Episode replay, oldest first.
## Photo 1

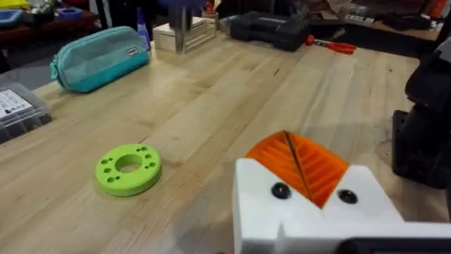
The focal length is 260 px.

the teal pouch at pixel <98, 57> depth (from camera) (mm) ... 573
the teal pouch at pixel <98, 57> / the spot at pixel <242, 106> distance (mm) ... 340
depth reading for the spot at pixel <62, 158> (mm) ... 396
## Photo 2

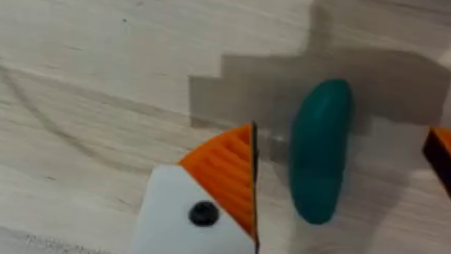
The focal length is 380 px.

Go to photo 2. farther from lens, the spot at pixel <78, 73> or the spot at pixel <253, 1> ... spot at pixel <78, 73>
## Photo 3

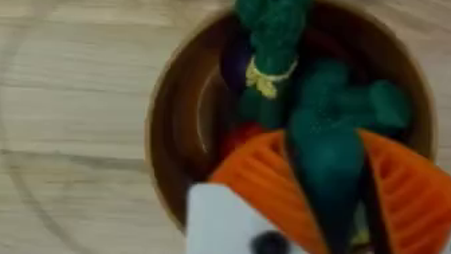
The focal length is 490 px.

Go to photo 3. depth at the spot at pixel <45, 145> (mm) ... 340
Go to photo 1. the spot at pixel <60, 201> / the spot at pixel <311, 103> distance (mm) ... 483
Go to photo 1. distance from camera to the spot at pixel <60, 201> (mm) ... 333
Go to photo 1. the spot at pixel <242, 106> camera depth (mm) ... 533
